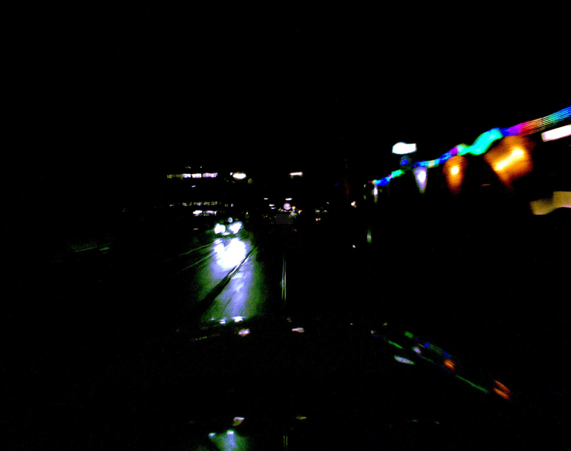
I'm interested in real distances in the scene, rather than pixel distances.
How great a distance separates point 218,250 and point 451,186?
48.2 ft

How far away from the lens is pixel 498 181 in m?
13.2

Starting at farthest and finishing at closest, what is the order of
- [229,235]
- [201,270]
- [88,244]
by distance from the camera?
[229,235]
[88,244]
[201,270]

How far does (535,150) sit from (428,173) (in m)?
7.90

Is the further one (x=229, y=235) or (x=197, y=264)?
(x=229, y=235)

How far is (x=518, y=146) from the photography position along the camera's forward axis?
11.7 m

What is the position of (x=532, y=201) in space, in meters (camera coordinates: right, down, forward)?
(10.56, -1.01, 11.32)

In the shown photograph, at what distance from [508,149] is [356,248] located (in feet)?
27.9

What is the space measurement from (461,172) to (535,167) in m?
4.43

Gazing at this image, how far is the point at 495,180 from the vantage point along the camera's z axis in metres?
13.4

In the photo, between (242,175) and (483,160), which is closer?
(483,160)

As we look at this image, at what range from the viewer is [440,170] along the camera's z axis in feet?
58.2

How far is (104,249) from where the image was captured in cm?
1205

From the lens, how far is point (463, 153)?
15.2 m

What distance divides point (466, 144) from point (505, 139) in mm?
2576

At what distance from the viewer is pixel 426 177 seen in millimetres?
19247

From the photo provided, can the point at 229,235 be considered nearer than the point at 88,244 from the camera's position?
No

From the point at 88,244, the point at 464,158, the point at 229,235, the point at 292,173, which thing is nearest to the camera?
the point at 88,244

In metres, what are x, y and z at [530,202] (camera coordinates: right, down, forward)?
(10.50, -0.96, 11.39)

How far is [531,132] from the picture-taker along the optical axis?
11054 mm

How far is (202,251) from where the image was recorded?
11.9 metres

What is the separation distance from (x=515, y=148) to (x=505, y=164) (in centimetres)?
80

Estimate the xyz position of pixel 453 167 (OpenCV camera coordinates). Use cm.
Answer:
(1029, -351, 1610)
